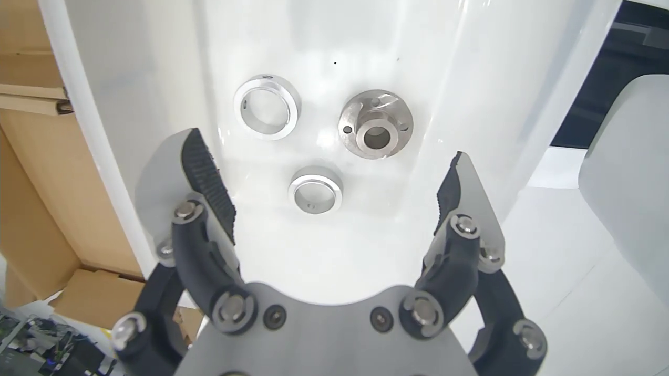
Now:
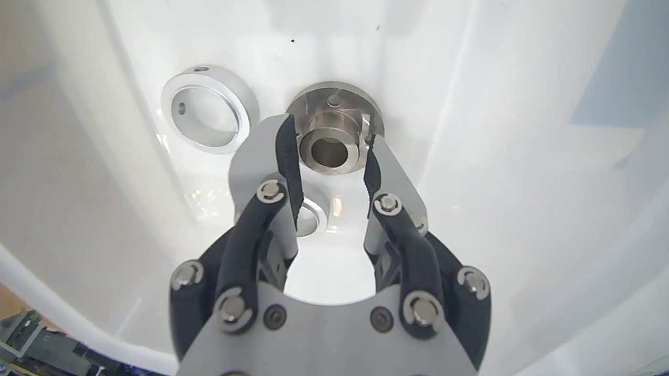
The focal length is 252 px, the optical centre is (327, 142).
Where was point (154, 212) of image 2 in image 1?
hidden
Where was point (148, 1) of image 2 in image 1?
[236, 27]
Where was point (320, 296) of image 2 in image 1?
[326, 279]
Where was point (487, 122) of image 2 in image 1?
[464, 123]
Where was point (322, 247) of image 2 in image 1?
[335, 228]
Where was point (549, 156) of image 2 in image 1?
[508, 151]
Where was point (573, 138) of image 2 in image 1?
[524, 137]
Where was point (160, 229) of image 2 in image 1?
hidden
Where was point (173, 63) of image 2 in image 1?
[245, 71]
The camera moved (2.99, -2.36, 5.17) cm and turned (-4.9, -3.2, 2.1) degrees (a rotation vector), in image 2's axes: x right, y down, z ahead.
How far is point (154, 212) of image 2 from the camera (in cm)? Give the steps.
Same point in image 1: hidden, so can't triangulate
Depth by eye ~ 21.2 cm
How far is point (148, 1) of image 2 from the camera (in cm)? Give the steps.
Same point in image 1: (236, 27)
Lens distortion: too large to triangulate
Depth by eye ~ 11.5 cm
